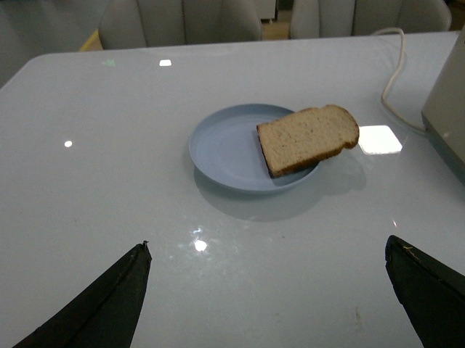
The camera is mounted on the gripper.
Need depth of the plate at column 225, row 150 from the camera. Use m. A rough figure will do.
About 0.45 m
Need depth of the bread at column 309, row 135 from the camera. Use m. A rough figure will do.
About 0.40 m
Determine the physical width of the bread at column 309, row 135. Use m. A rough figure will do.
About 0.13 m
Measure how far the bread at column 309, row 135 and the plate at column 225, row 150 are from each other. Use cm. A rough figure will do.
About 13 cm
